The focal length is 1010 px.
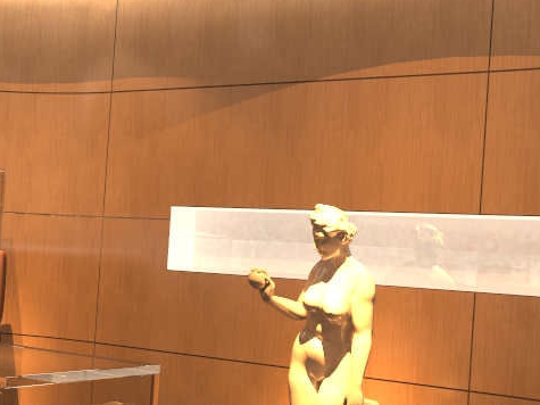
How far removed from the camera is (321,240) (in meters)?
5.03

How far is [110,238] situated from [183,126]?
2.92 feet

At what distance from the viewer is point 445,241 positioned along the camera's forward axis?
5.49 metres

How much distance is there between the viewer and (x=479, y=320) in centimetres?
536

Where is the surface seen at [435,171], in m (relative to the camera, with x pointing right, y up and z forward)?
(0.88, 0.16, 5.55)

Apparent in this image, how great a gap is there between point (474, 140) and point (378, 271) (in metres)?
0.87

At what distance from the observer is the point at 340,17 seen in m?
5.90

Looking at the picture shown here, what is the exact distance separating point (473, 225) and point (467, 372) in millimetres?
764

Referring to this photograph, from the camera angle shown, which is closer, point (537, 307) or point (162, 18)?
point (537, 307)

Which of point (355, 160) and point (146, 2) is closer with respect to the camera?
point (355, 160)

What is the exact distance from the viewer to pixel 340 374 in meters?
5.06

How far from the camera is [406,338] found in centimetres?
554

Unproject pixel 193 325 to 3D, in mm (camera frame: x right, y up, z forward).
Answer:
(-469, -762, 6194)

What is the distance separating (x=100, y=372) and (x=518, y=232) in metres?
3.32

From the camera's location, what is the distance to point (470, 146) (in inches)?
215

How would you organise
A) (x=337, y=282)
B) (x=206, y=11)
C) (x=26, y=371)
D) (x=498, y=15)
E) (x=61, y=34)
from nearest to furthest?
(x=26, y=371) < (x=337, y=282) < (x=498, y=15) < (x=206, y=11) < (x=61, y=34)

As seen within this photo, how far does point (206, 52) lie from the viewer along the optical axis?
632 cm

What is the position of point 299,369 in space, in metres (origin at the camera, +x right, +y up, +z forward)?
(0.15, -0.85, 5.17)

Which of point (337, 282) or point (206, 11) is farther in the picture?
point (206, 11)

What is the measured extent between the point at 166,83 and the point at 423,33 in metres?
1.69

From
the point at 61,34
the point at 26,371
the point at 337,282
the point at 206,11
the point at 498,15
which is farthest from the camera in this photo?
the point at 61,34

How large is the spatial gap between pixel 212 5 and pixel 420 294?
7.30ft

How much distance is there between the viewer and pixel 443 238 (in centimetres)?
550
